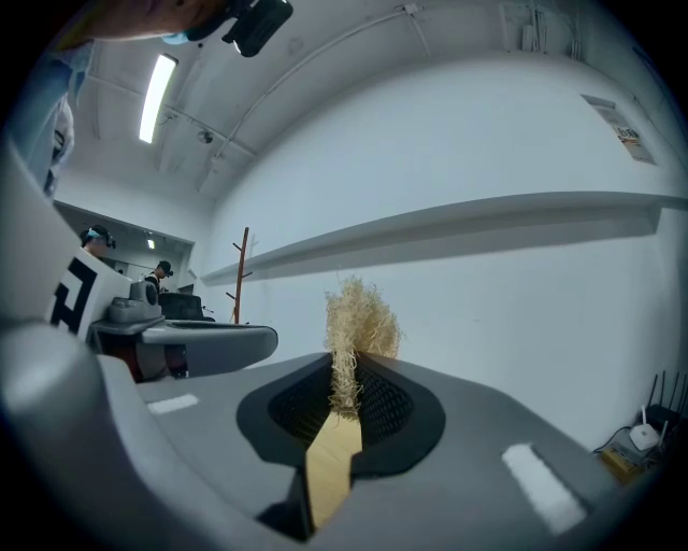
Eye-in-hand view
> Say which is nearer to the lens: the point at 280,338 or the point at 247,282. Tell me briefly.
Looks like the point at 280,338.
> Say which is nearer to the lens: the point at 372,316 or the point at 410,172. Tell me briefly.
Looks like the point at 372,316.
> Say which is nearer to the lens: the point at 458,266 or the point at 271,221. Tell me briefly.
Looks like the point at 458,266.
> what is distance of the point at 227,273 to the camera
Use centimetres. Tell me briefly.
Looks like 176cm.
